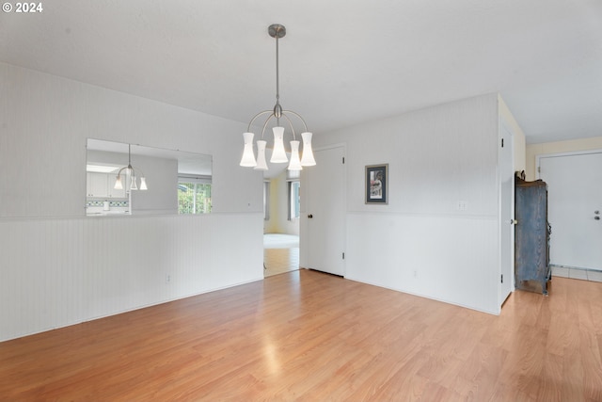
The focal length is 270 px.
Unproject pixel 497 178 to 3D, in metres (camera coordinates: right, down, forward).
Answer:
(2.11, -0.24, 2.93)

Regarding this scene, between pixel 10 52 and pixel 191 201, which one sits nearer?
pixel 10 52

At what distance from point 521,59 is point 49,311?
15.6ft

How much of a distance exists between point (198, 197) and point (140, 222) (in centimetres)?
75

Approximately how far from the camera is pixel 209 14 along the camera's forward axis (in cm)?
175

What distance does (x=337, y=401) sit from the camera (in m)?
1.65

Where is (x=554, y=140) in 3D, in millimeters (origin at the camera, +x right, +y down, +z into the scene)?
(4675, -1110, 5020)

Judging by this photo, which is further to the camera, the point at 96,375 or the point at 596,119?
the point at 596,119

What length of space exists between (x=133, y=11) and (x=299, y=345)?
8.83ft

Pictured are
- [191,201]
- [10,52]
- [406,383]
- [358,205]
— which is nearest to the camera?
[406,383]

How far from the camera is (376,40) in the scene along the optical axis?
6.63 feet

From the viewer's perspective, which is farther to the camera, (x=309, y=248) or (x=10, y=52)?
(x=309, y=248)

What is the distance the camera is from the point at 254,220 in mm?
4234

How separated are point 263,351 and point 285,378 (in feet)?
1.27

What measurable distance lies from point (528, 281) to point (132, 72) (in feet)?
18.0

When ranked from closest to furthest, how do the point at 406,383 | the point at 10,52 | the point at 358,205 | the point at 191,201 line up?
the point at 406,383, the point at 10,52, the point at 191,201, the point at 358,205

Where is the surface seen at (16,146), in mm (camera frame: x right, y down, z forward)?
(-2530, -485, 2420)

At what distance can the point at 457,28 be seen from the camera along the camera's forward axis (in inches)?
73.9

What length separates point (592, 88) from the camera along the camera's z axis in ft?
9.23

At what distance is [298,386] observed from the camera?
5.86 feet

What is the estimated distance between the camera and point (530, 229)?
373cm

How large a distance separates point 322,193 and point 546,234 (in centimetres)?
321

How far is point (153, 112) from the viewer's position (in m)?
3.24
